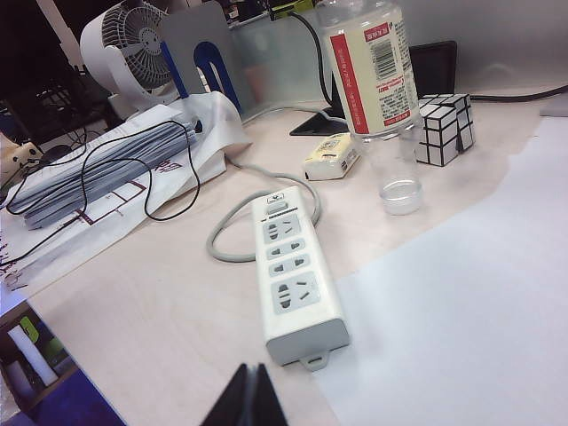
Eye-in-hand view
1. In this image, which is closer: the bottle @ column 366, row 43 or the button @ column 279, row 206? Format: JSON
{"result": "bottle"}
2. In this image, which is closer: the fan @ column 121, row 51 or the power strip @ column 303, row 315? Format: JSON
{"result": "power strip"}
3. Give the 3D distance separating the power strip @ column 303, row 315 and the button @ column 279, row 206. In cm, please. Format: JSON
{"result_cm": 15.1}
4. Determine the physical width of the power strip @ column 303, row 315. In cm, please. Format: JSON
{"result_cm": 5.3}
